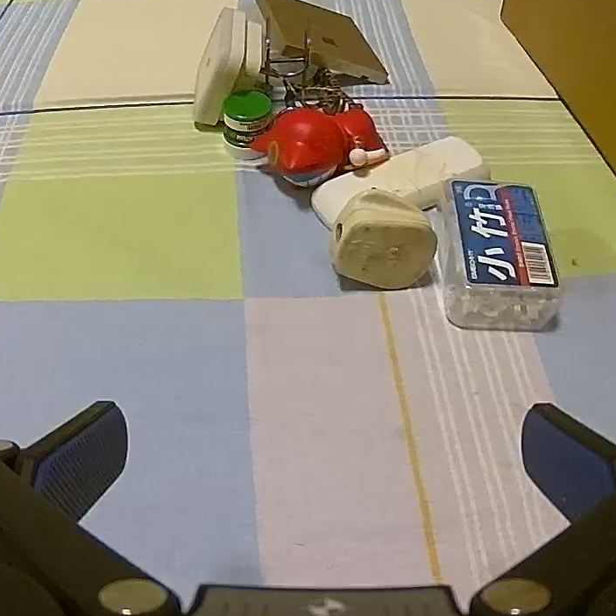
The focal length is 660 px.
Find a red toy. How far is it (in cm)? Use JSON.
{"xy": [310, 142], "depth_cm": 36.2}
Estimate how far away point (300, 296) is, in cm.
33.4
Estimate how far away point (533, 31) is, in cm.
49.7
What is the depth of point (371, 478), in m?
0.27
